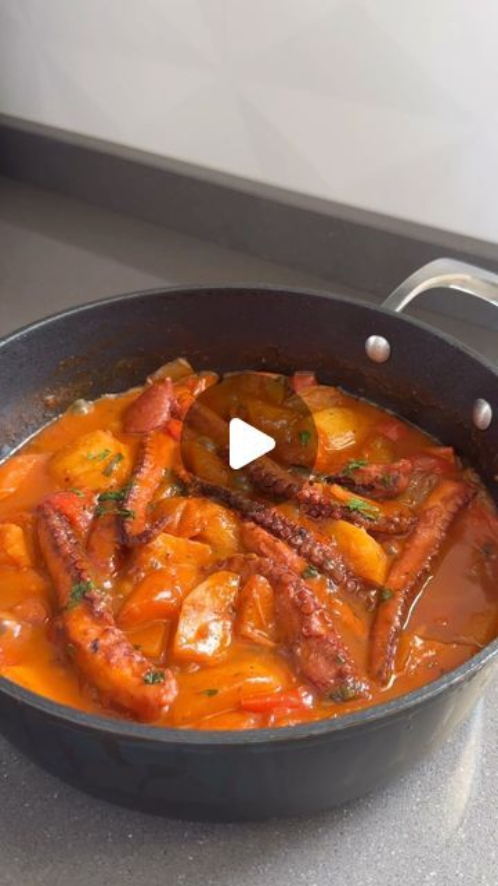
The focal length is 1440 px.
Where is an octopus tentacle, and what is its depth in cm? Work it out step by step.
Position in the image: (296, 486)
Endpoints: (188, 420), (407, 530)
Apparent size = √((407 − 188)² + (530 − 420)²) = 245 px
Physical size ≈ 13.0 cm
Depth = focal length × physical size / apparent size = 1440 × 13.0 / 245 = 76.4 cm
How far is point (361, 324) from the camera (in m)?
0.825
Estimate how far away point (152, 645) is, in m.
0.678
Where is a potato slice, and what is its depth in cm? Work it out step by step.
Position in the image: (228, 683)
Endpoints: (172, 708), (285, 661)
Apparent size = √((285 − 172)² + (708 − 661)²) = 122 px
Physical size ≈ 5.6 cm
Depth = focal length × physical size / apparent size = 1440 × 5.6 / 122 = 66.1 cm
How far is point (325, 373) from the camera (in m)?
0.869
